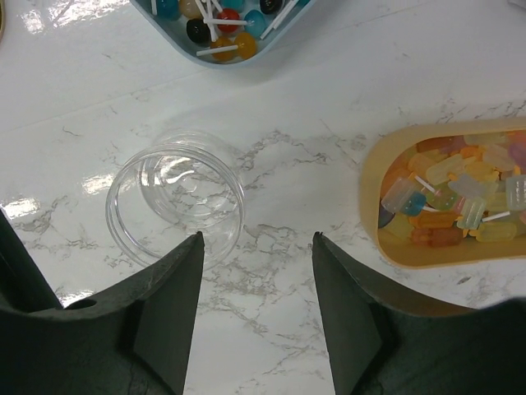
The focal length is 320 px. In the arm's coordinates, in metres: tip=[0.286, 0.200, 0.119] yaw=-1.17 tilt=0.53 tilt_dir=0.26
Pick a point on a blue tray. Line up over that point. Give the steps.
Blue tray: at (161, 25)
Spot straight below the gripper: (247, 178)
Error right in the picture ~ -0.048 m
Error up in the picture ~ 0.102 m
Picture right, in the arm's axes = (cos(yaw), sin(yaw)) = (cos(-1.17), sin(-1.17)) = (0.390, -0.921)
Picture up, in the arm's axes = (-sin(yaw), cos(yaw)) = (0.921, 0.390)
Move = error right * picture right + error up * picture up = -0.048 * (0.390, -0.921) + 0.102 * (0.921, 0.390) = (0.075, 0.084) m
New position = tip + move = (0.286, 0.200) + (0.075, 0.084) = (0.361, 0.284) m
Distance to move = sqrt(0.075**2 + 0.084**2) = 0.113 m
Lined up before the move (within 0.02 m)? 0.113 >= 0.02, so no
